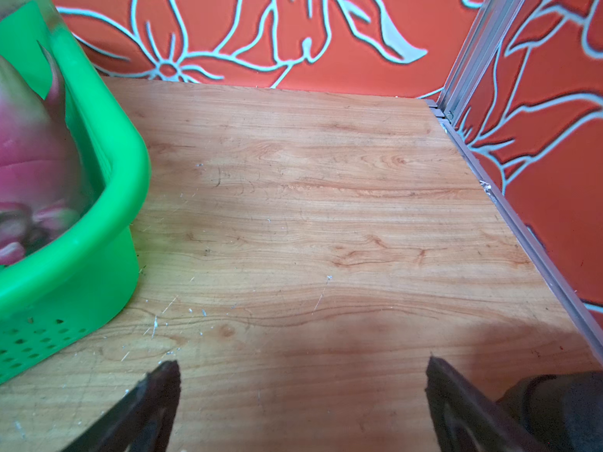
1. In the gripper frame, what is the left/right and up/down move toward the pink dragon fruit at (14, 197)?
left by 6.5 in and up by 1.4 in
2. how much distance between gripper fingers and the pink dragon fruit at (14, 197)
approx. 7.3 in
